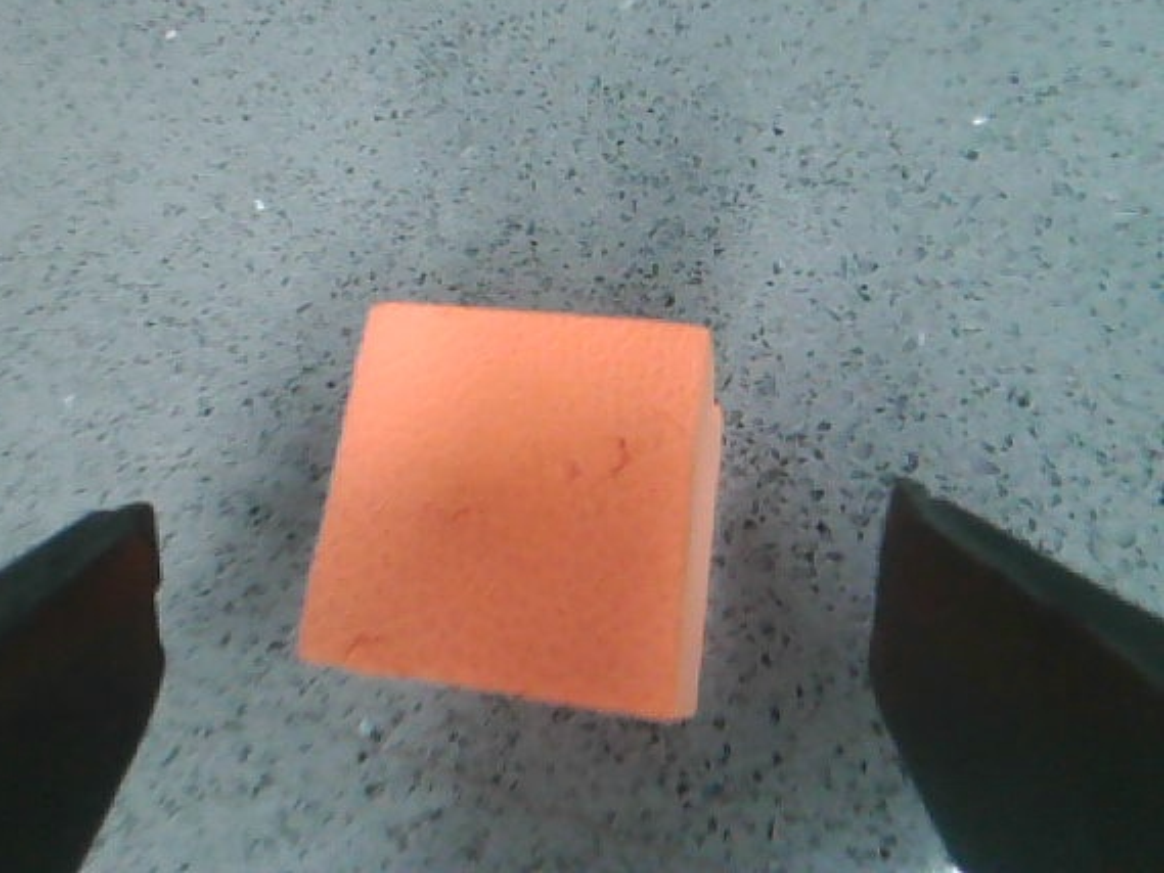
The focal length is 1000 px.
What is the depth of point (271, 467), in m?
0.237
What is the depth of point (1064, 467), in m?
0.198
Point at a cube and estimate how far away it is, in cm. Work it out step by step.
Position in the image: (520, 508)
Edge pixels: (494, 691), (545, 312)
Apparent size = sqrt((545 - 494)^2 + (691 - 312)^2) = 382 px
True size ≈ 5.9 cm
Distance from the camera = focal length * true size / apparent size = 1000 * 5.9 / 382 = 15.4 cm
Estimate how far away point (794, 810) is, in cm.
18.9
